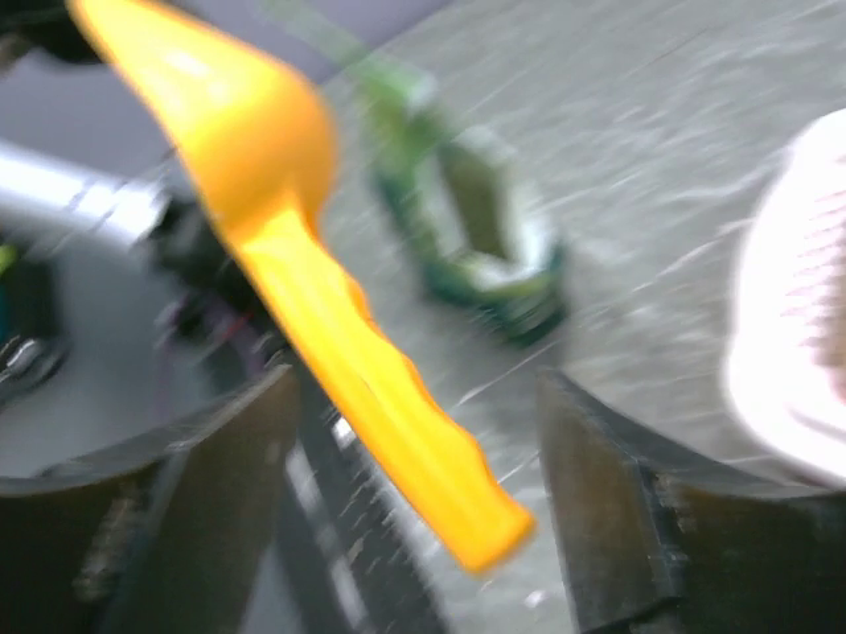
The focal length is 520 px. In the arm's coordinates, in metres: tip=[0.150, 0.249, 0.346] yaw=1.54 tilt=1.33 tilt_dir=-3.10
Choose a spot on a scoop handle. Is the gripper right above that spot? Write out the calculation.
Scoop handle: pixel (370, 383)
Spot straight below the gripper: (414, 378)
Error right in the image: about -0.005 m
Error up in the image: about -0.006 m
Image right, in the arm's axes = (cos(yaw), sin(yaw)) = (cos(1.54), sin(1.54)) = (0.031, 1.000)
Image up, in the arm's axes = (-sin(yaw), cos(yaw)) = (-1.000, 0.031)
Move = error right * image right + error up * image up = -0.005 * (0.031, 1.000) + (-0.006) * (-1.000, 0.031) = (0.006, -0.005) m
Target = tip + move = (0.150, 0.249) + (0.006, -0.005) = (0.156, 0.244) m
Length of the move = sqrt(0.006^2 + (-0.005)^2) = 0.008 m
Lined up (within 0.02 m)? 0.008 < 0.02, so yes
